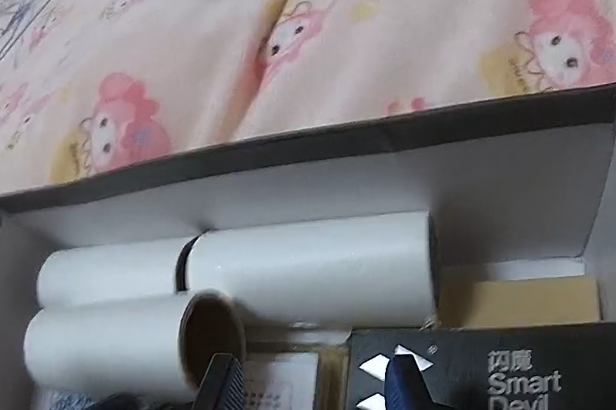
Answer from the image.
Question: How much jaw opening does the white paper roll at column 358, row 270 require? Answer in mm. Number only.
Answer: 39

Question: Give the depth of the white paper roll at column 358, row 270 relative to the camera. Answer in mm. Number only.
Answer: 167

